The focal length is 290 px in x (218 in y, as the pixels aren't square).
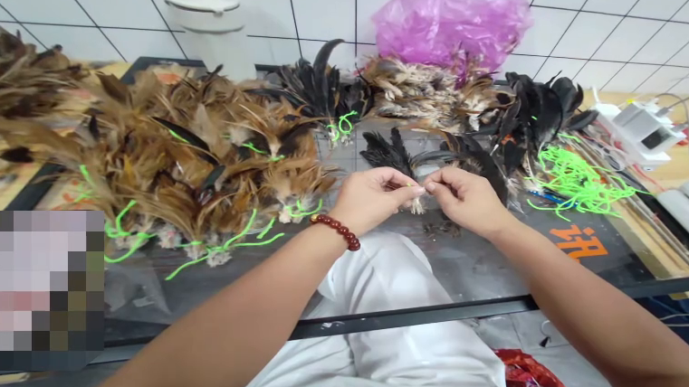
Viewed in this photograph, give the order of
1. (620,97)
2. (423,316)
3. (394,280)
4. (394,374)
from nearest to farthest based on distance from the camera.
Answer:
(423,316) < (394,374) < (394,280) < (620,97)

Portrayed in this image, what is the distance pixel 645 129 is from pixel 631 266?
311mm

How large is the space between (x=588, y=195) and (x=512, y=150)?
0.14 m

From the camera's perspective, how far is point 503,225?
0.906ft

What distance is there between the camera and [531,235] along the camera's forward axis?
0.26 meters

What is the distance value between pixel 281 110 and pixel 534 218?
408mm

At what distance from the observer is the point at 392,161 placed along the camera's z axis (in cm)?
37.6

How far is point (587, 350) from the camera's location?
208 millimetres

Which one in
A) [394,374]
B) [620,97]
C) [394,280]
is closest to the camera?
[394,374]

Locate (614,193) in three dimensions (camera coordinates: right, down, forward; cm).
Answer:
(39.7, -0.1, 35.2)

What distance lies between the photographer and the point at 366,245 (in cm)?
47.3

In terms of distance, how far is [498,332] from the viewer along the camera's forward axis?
2.975 ft

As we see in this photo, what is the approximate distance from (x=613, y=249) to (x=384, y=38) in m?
0.57

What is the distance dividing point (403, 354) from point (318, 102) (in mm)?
473

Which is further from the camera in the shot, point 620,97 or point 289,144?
point 620,97

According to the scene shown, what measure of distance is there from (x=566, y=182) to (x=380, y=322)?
358mm

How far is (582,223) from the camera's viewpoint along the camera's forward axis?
331mm

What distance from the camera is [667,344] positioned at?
0.17 meters

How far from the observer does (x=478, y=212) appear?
0.924 feet

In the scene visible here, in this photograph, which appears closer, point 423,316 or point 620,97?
point 423,316

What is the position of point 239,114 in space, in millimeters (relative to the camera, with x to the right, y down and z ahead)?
(-125, -128, 396)

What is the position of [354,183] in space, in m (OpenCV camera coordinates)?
(0.013, -0.013, 0.294)
